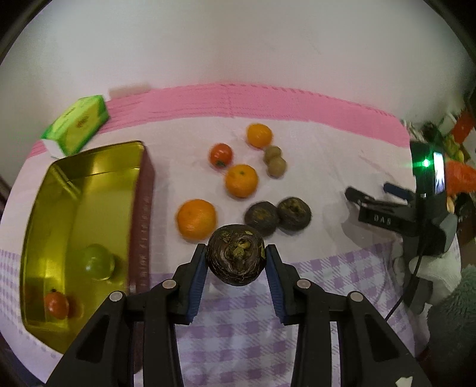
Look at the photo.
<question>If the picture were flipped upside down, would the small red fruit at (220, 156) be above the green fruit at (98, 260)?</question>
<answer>no</answer>
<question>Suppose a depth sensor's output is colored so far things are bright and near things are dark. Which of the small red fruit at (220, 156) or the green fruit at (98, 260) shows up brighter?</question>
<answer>the small red fruit</answer>
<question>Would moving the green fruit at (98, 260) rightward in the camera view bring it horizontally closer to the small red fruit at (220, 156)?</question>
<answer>yes</answer>
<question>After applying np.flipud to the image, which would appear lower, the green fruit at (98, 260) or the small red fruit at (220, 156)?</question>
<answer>the small red fruit</answer>
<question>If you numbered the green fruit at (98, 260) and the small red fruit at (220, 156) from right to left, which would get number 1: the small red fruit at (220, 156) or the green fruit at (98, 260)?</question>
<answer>the small red fruit</answer>
